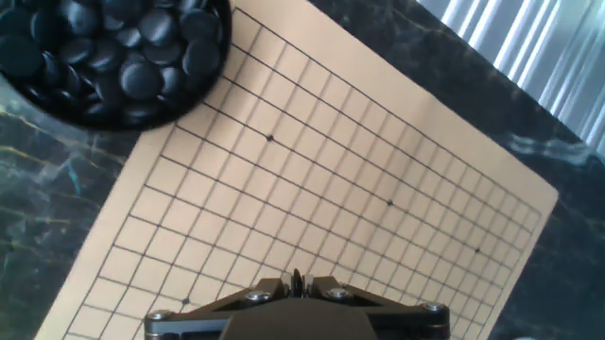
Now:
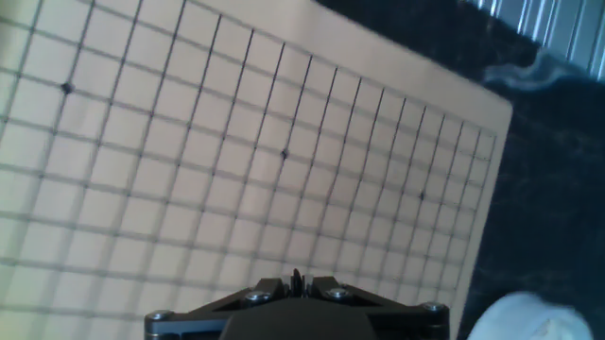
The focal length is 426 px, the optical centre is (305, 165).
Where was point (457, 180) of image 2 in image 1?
[505, 243]
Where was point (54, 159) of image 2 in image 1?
[252, 183]
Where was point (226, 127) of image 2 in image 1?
[356, 177]
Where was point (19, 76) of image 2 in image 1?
[245, 126]
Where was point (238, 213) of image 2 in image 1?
[350, 239]
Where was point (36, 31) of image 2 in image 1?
[261, 99]
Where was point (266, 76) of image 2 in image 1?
[390, 146]
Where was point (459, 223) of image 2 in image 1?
[499, 275]
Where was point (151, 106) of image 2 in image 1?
[315, 157]
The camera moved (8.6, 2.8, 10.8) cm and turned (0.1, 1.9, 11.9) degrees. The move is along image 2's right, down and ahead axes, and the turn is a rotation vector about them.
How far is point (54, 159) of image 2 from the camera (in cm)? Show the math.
In image 1: (252, 183)
Lens distortion: small
With the camera's turn undone = (252, 183) rotated by (-0.1, -1.9, -11.9) degrees = (243, 196)
Parallax in x = 243 - 54 = 189 px
Pixels from centre = 243 - 305 = -62 px
Depth = (focal length · move right - pixels from centre · move ahead) / parallax = (426 · 8.6 - (-62) · 10.8) / 189 = (3663.6 - (-669.6)) / 189 = 4333.2 / 189 = 22.9 cm
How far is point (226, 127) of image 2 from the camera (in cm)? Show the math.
In image 1: (356, 177)
Lens distortion: small
With the camera's turn undone = (356, 177) rotated by (-0.1, -1.9, -11.9) degrees = (343, 168)
Parallax in x = 343 - 226 = 117 px
Pixels from centre = 343 - 305 = 38 px
Depth = (focal length · move right - pixels from centre · move ahead) / parallax = (426 · 8.6 - 38 · 10.8) / 117 = (3663.6 - 410.4) / 117 = 3253.2 / 117 = 27.8 cm
